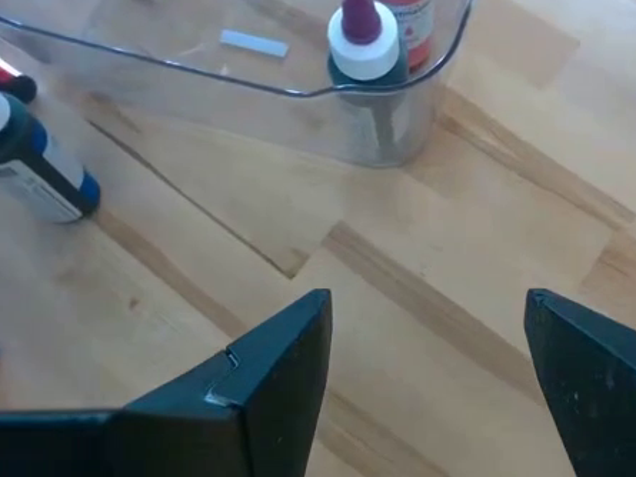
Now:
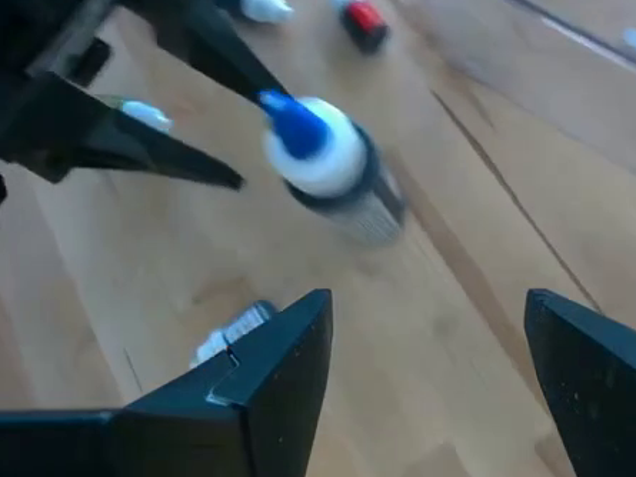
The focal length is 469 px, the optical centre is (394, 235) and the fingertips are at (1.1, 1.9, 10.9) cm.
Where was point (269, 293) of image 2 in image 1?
out of view
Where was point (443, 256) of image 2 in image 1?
[122, 245]
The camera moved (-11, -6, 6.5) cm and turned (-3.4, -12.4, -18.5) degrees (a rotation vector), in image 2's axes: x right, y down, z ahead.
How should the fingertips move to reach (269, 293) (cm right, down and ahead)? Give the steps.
Same point in image 1: out of view, so can't triangulate
Depth ≈ 23.7 cm
Right of the camera = (x - centre x) · depth / focal length = (269 - 394) · 23.7 / 469 = -6.3 cm
Down from the camera = (y - centre y) · depth / focal length = (293 - 235) · 23.7 / 469 = 2.9 cm
Offset = (right, down, depth) - fingertips = (-6.3, 2.9, 23.7) - (1.1, 1.9, 10.9) = (-7.4, 1.0, 12.8) cm
Between the fingers? no
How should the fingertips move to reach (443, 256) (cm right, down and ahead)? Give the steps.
Same point in image 1: (122, 245)
Lens distortion: small
With the camera's turn undone = (122, 245) rotated by (3.4, 12.4, 18.5) degrees = (256, 154)
Shift in x = 256 - 443 = -187 px
Pixels from centre = 256 - 394 = -138 px
Depth = (focal length · move right - pixels from centre · move ahead) / shift = (469 · (-11) - (-138) · 6.5) / (-187) = (-5159 - (-897)) / (-187) = -4262 / (-187) = 22.8 cm
Right of the camera = (x - centre x) · depth / focal length = (443 - 394) · 22.8 / 469 = 2.4 cm
Down from the camera = (y - centre y) · depth / focal length = (256 - 235) · 22.8 / 469 = 1.0 cm
Offset = (right, down, depth) - fingertips = (2.4, 1.0, 22.8) - (1.1, 1.9, 10.9) = (1.3, -0.9, 11.9) cm
Between the fingers? no
